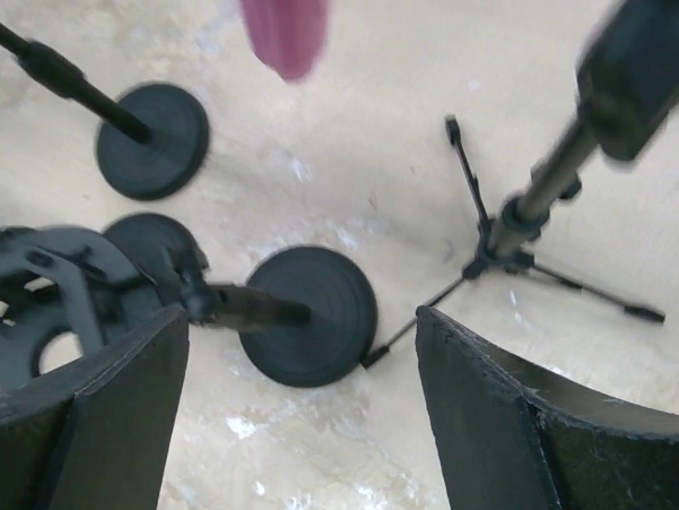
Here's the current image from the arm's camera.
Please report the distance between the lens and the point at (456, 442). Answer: 11.1 cm
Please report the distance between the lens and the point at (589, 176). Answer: 36.6 cm
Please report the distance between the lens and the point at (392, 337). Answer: 37.0 cm
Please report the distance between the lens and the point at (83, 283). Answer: 18.1 cm
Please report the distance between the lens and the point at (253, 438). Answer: 37.6 cm
